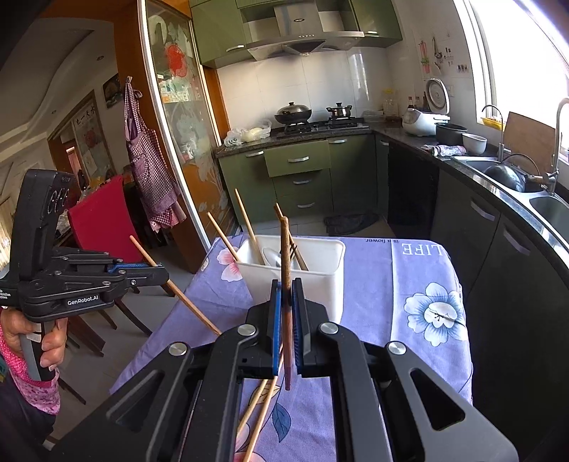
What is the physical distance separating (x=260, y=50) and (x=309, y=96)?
0.687 metres

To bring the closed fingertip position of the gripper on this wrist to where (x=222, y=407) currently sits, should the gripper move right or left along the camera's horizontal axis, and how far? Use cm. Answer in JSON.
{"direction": "left", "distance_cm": 1.8}

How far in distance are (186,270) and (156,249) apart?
0.735m

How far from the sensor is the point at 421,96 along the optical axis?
4.141 feet

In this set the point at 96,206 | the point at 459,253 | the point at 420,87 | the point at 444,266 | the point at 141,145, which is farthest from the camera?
the point at 420,87

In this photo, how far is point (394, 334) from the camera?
0.299 m

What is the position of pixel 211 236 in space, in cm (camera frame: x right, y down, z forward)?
(-50.2, 1.4, 148.8)

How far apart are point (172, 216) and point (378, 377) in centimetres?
148.8

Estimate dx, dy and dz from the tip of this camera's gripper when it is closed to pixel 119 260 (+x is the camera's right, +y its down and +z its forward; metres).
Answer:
(-0.163, -0.011, 0.043)

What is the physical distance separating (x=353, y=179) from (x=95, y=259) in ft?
5.837

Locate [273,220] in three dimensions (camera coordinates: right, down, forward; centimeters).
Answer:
(-8.3, -12.5, 199.6)

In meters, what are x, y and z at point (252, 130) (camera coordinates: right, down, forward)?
(-0.265, -0.919, 1.767)

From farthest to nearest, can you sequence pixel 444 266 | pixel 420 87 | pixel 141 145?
pixel 420 87 → pixel 141 145 → pixel 444 266

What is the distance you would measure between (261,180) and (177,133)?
78.2cm

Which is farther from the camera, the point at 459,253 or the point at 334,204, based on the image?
the point at 334,204

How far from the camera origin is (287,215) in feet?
6.404

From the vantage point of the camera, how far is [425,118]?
0.983 meters

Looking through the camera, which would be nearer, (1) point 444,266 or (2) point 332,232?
(1) point 444,266

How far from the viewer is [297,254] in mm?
296

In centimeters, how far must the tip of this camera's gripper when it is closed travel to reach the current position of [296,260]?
17.2

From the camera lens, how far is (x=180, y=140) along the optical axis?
1200mm

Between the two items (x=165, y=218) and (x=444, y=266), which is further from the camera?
(x=165, y=218)

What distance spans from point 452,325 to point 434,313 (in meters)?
0.045

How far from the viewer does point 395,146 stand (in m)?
1.141

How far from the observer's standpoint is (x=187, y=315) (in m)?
0.421

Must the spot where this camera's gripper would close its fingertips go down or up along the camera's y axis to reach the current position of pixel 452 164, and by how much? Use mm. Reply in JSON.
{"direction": "up", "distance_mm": 315}

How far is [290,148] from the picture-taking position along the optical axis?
149.4 cm
